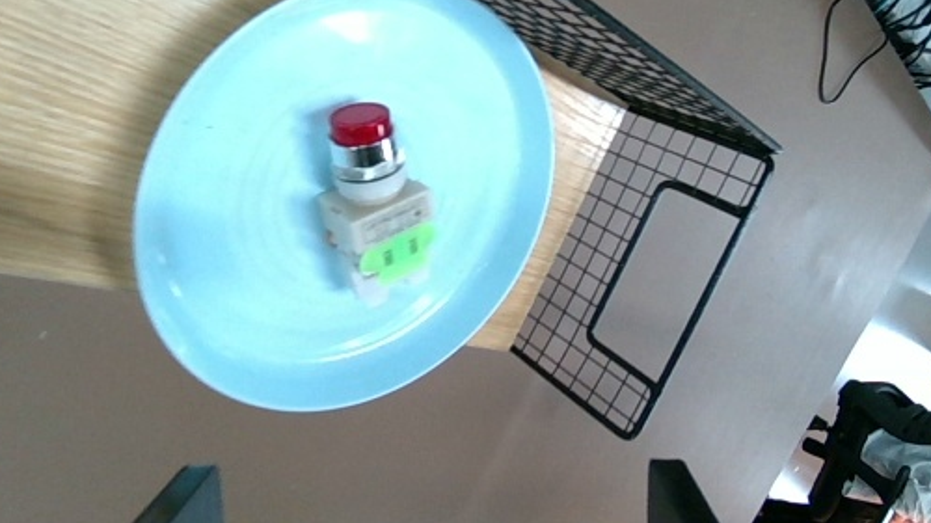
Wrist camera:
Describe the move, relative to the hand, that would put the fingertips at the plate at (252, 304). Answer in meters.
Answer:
0.084 m to the left; 0.011 m up; 0.128 m forward.
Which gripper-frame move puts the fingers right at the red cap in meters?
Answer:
0.036 m to the left; 0.083 m up; 0.109 m forward.
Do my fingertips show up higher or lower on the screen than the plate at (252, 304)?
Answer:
Lower.
